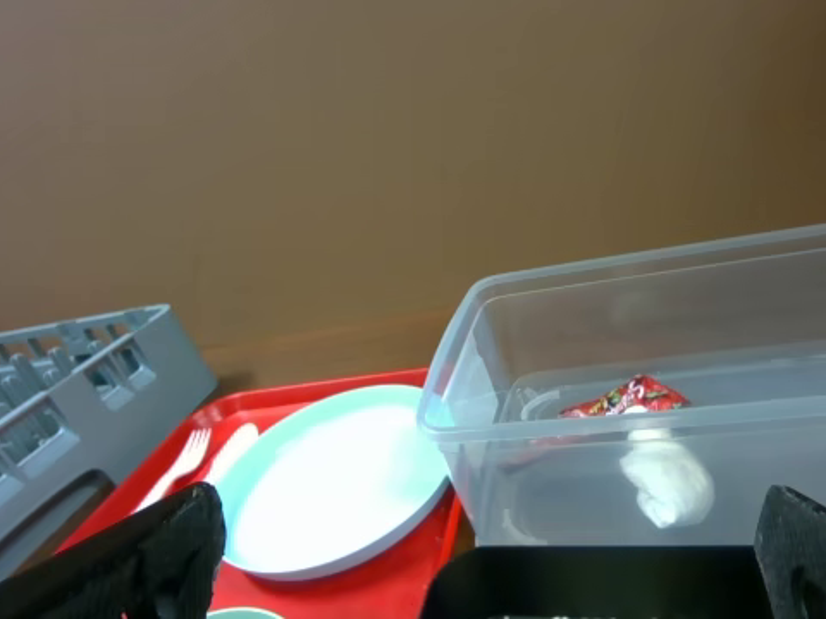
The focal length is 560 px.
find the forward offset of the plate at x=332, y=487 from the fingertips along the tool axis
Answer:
233 millimetres.
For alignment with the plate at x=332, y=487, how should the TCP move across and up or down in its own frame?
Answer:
Left by 113 millimetres, down by 208 millimetres.
